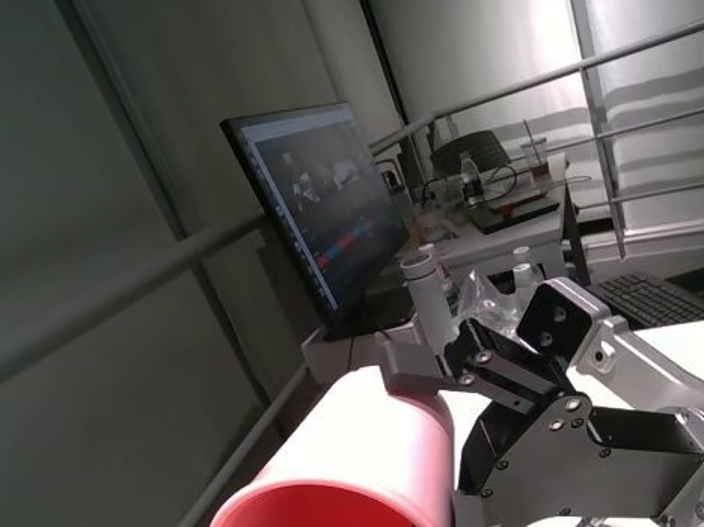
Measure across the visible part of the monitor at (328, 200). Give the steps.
Real span ≈ 36.8 cm
Edge pixels: (282, 112), (371, 280)
Span in pixels = √((371 - 282)² + (280 - 112)²) = 190 px
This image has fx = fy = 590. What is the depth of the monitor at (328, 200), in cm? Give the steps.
Distance from the camera = focal length × real span / span in pixels = 590 × 36.8 / 190 = 114.3 cm
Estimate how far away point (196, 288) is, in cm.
131.4
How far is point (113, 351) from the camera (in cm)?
106.0
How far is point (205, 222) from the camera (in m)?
1.44
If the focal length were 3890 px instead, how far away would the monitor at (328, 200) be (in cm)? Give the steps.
Distance from the camera = focal length × real span / span in pixels = 3890 × 36.8 / 190 = 753.4 cm
